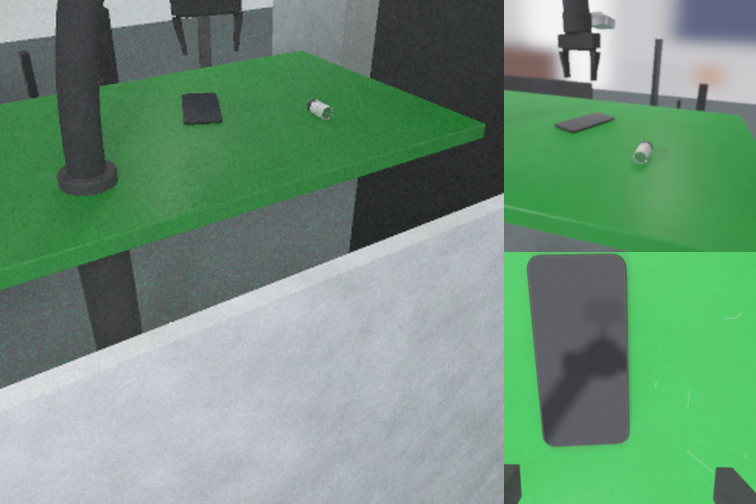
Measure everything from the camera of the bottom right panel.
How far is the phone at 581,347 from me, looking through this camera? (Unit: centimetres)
22.5 cm
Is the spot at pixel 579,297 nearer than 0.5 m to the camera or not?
yep
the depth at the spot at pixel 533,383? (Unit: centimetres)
23.7 cm
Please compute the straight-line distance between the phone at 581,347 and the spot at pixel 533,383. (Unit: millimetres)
52 mm
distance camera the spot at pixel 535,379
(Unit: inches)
9.3 in
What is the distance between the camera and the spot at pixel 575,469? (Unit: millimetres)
258 mm
